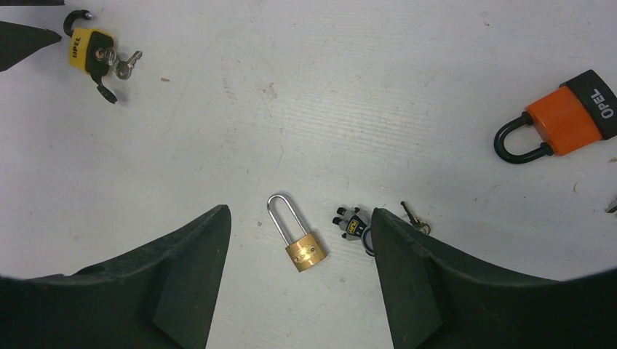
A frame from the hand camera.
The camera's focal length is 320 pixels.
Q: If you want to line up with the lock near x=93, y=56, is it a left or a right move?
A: Easy: left.
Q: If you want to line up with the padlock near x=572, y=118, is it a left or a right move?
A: Easy: right.
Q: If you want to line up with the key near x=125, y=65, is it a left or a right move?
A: Easy: left.
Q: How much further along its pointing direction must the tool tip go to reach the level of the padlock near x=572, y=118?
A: It's 8.0 cm.
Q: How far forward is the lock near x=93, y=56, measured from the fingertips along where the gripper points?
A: The lock near x=93, y=56 is 23.3 cm ahead.
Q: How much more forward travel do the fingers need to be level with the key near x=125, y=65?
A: The key near x=125, y=65: 23.7 cm.
